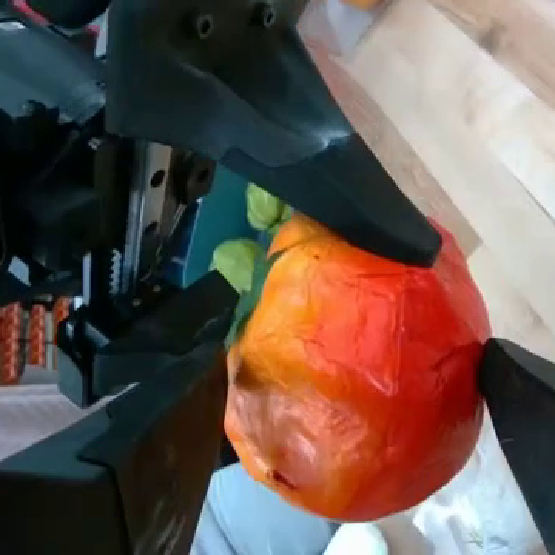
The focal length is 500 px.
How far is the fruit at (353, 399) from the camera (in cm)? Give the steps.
True size ≈ 5.7 cm
Endpoints: (343, 520), (367, 253)
Size in the image = √((367 - 343)² + (520 - 253)²) = 268 px
Distance from the camera = focal length · true size / size in the image = 500 · 5.7 / 268 = 10.6 cm
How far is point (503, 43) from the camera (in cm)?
34.1
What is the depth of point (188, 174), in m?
0.154
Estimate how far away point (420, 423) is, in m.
0.101
